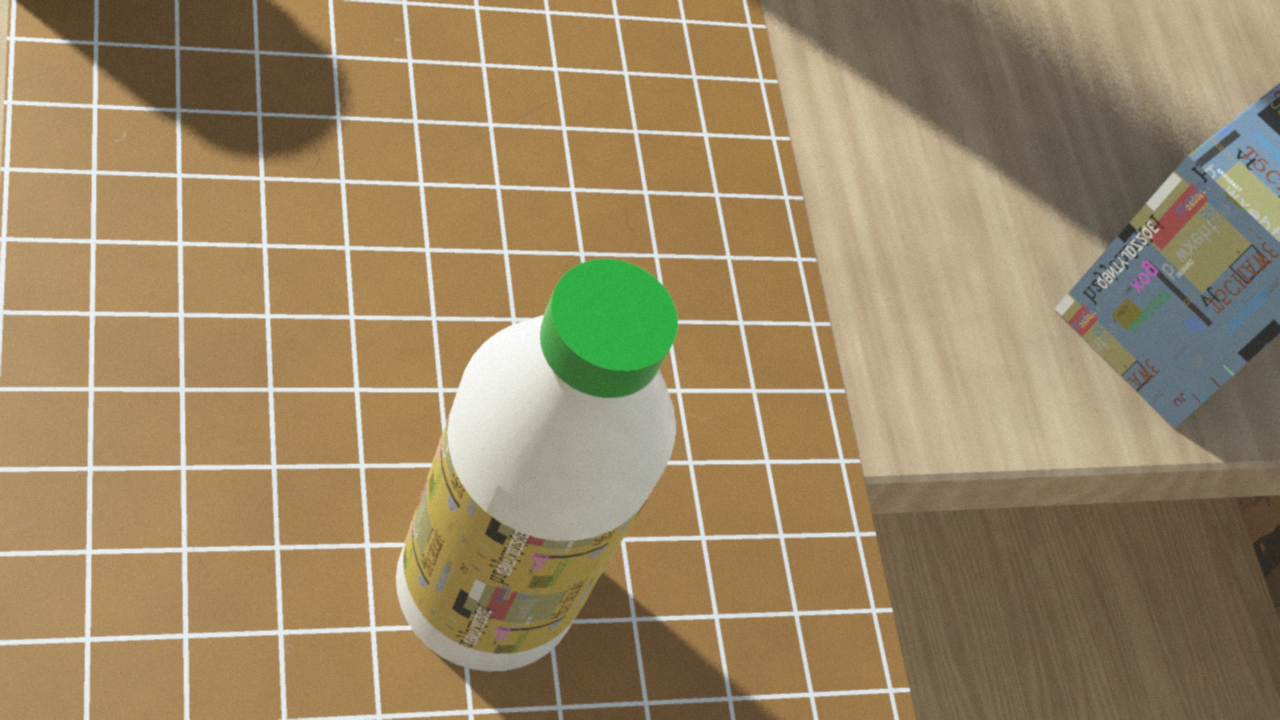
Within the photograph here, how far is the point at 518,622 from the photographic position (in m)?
0.489

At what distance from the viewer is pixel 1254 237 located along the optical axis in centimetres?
56.6

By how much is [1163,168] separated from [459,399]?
1.232ft

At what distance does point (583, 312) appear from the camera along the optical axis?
1.315 ft

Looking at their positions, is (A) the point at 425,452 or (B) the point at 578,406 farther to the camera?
(A) the point at 425,452

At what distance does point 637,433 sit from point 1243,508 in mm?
1120

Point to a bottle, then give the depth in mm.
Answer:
[541, 469], 422 mm

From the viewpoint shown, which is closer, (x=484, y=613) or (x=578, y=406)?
(x=578, y=406)

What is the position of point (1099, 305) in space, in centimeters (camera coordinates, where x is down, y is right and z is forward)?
(-2.0, 16.5, 63.1)

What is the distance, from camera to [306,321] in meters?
0.565

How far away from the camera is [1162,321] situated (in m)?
0.613

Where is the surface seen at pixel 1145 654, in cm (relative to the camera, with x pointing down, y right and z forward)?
(22.4, 38.5, 133.7)

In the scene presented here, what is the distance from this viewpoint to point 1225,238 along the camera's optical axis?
1.884 ft

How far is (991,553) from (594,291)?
99.7 cm

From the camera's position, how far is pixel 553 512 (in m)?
0.429

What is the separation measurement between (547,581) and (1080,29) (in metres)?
0.387

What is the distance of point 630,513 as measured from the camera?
1.462 feet

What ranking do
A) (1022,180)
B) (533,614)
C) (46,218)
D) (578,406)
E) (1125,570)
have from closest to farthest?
(578,406)
(533,614)
(46,218)
(1022,180)
(1125,570)
